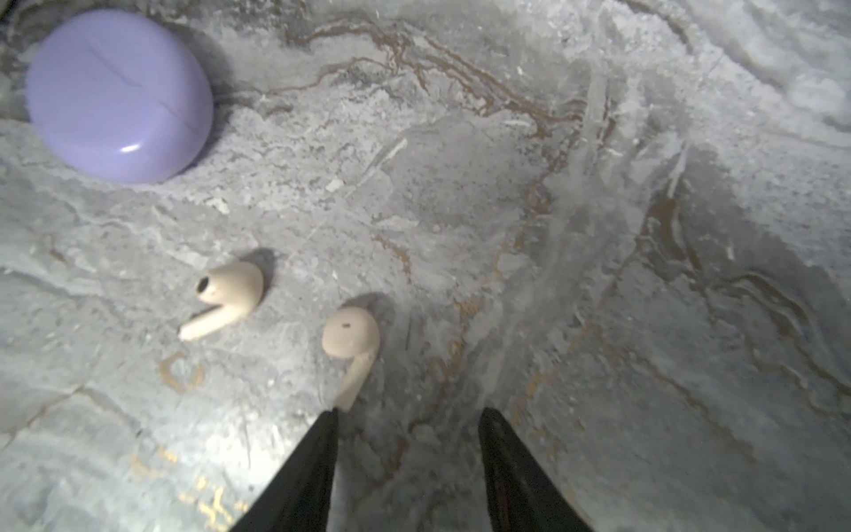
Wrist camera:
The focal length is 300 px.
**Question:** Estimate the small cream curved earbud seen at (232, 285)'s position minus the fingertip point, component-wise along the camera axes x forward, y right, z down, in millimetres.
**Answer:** (-4, -53, -43)

